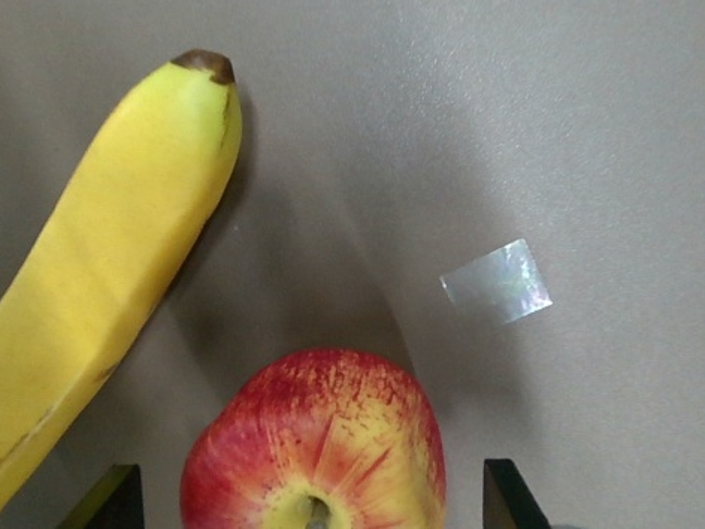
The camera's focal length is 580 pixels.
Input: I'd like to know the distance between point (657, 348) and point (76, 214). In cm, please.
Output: approx. 18.1 cm
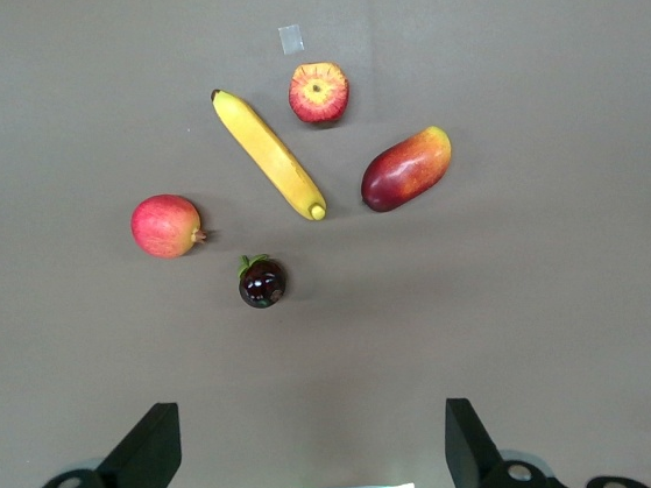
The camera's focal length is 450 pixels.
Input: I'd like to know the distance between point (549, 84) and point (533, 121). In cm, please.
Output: approx. 4.5 cm
